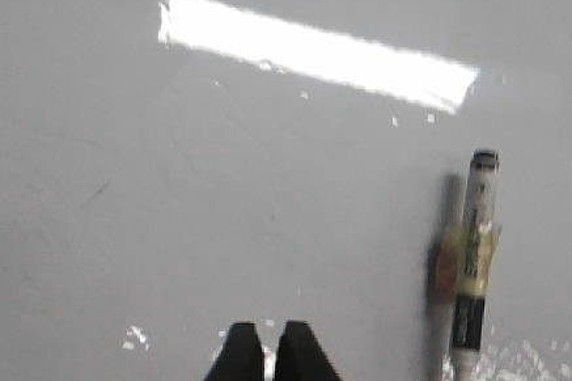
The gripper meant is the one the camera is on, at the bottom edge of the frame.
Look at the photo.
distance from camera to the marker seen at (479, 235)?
317 mm
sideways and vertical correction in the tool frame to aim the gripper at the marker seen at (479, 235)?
right: 104 mm and down: 62 mm
